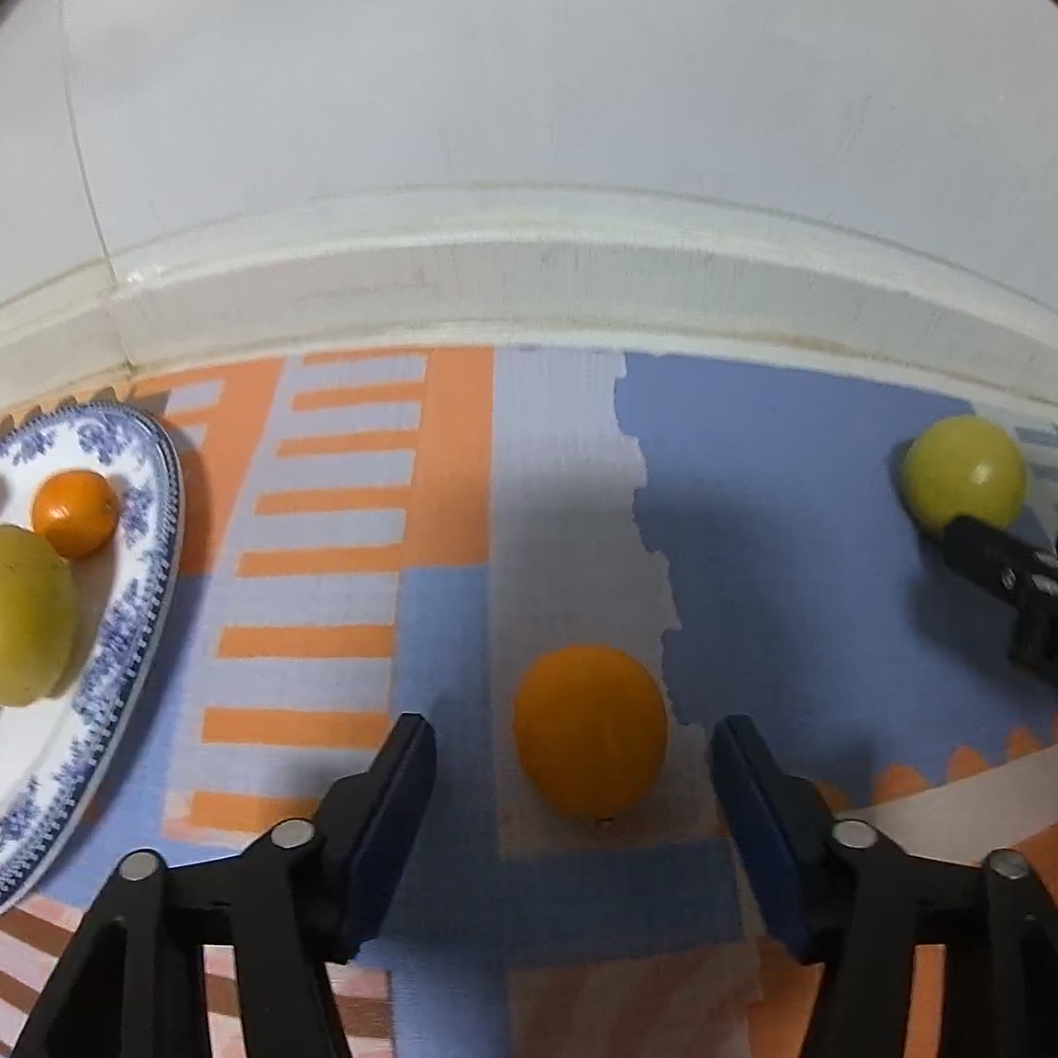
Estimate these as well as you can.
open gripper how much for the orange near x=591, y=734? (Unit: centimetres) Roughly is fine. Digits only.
3

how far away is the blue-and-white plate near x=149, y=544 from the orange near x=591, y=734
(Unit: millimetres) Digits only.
140

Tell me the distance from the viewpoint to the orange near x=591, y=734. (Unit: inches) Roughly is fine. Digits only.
4

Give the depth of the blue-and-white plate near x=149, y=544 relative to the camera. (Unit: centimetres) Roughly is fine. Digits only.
13

